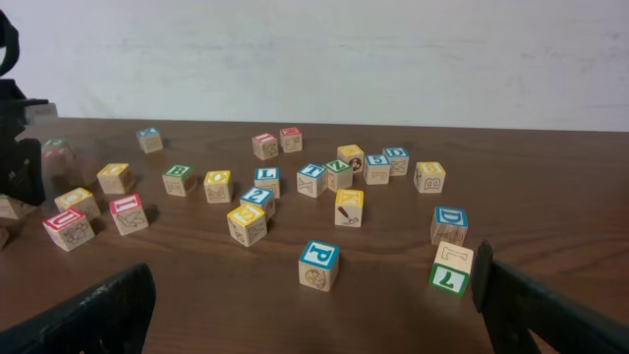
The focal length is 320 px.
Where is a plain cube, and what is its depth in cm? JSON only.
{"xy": [448, 226], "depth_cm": 31.9}
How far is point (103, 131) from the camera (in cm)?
60.7
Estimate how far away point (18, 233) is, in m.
0.362
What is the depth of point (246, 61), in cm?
57.3
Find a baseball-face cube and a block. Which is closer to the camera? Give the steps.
Baseball-face cube: at (246, 217), depth ≈ 33.2 cm
Block: at (319, 256), depth ≈ 28.5 cm
Comparison: 28.5 < 33.2
Closer: block
